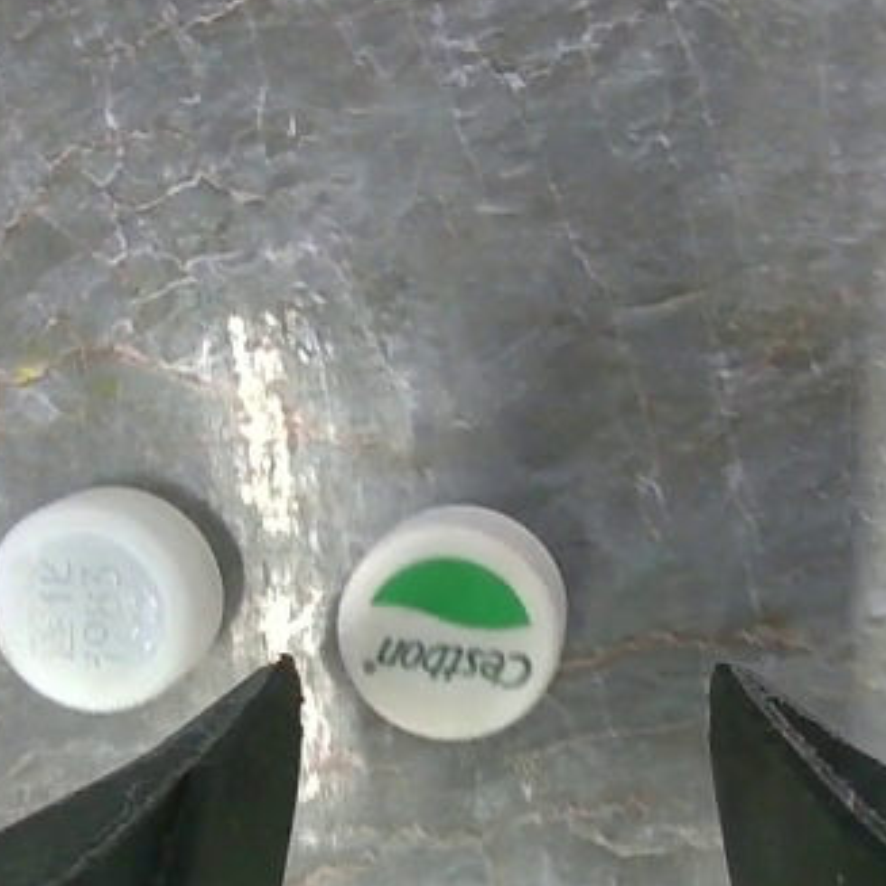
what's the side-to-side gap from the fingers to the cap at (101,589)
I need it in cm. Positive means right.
-6
